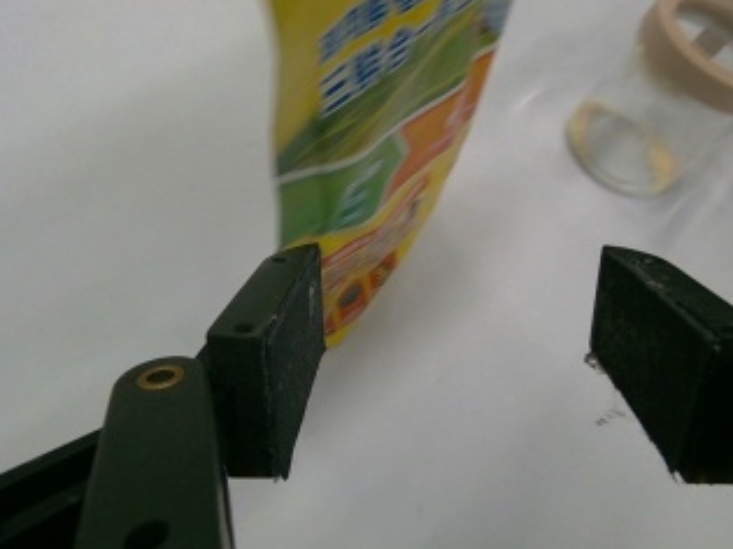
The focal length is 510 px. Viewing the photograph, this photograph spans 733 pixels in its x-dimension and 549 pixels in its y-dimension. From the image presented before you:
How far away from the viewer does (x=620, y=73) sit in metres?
0.274

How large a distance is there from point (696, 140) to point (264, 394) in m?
0.285

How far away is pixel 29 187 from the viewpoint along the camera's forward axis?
9.50 inches

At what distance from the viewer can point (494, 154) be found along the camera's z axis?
304 millimetres

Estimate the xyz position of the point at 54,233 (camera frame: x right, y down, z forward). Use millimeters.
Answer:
(-136, -18, 233)

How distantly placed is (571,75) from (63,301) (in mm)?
339

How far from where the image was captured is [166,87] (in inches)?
11.01

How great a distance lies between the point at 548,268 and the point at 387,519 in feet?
0.511

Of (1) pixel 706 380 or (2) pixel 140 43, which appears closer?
(1) pixel 706 380

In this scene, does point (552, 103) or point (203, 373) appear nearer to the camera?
point (203, 373)

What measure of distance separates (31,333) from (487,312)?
201mm

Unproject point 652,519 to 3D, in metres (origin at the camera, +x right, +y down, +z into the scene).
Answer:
(0.135, 0.116, 0.225)

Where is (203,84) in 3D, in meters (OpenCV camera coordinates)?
(-0.089, -0.104, 0.285)

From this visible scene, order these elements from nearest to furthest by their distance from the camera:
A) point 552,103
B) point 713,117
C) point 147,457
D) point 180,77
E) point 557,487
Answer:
point 147,457
point 557,487
point 713,117
point 180,77
point 552,103

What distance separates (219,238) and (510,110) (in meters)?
0.202

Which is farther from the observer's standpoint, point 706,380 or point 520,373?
point 520,373

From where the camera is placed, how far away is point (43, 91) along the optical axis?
26.5cm

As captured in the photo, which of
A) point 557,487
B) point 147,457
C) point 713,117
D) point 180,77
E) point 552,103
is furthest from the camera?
point 552,103

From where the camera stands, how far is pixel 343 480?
210mm

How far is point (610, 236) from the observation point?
29.4 centimetres

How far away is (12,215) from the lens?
0.234 m

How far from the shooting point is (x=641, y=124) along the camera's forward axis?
26.9 cm

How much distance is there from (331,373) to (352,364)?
10 mm
